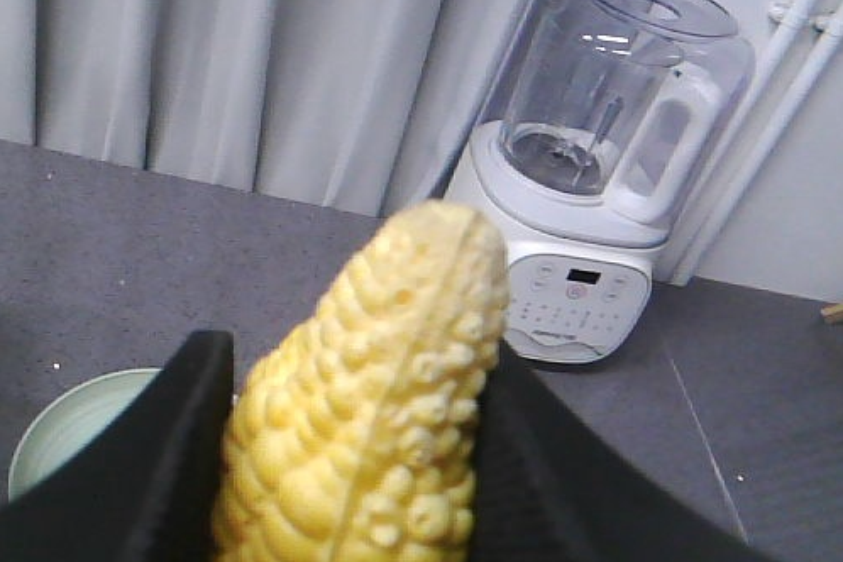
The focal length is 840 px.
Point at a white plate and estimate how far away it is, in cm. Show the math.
Location: (87, 408)
Edges: (9, 473), (134, 369)
Span in pixels = √((134 - 9)² + (473 - 369)²) = 163 px
True span ≈ 12.4 cm
Depth = focal length × true span / span in pixels = 840 × 12.4 / 163 = 63.9 cm
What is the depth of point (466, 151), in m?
0.872
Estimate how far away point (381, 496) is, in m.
0.094
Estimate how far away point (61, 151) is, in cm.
96.7
